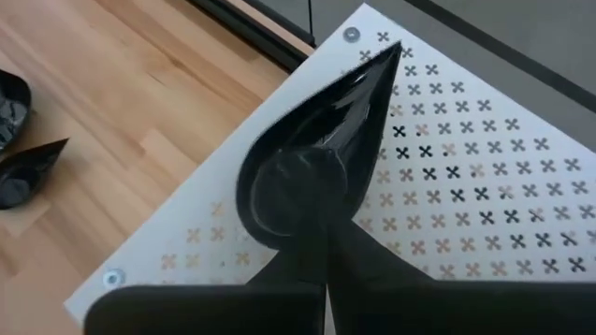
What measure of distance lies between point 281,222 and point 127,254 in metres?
0.075

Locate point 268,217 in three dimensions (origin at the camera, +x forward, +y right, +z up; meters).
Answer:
(0.126, -0.012, -0.021)

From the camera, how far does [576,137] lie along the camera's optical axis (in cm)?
115.9

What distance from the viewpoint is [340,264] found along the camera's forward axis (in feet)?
0.260

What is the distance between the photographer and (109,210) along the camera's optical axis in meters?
0.285

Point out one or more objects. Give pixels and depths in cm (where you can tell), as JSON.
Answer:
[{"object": "white perforated stand", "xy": [466, 177], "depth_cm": 14.5}, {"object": "teardrop plate", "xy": [320, 152]}]

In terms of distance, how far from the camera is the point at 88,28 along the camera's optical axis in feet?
1.134

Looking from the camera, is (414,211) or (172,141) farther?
(172,141)

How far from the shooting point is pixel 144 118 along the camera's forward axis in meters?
0.312

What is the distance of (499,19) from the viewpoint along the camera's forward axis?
4.308 feet

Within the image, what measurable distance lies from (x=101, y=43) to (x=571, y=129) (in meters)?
1.514

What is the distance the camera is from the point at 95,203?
11.30 inches

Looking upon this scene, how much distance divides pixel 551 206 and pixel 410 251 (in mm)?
70

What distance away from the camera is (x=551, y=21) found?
1303 millimetres

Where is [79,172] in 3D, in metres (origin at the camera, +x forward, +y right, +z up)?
(0.296, -0.217, -0.005)

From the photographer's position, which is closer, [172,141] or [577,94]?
[172,141]

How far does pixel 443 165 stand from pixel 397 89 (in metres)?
0.046

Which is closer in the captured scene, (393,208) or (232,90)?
(393,208)
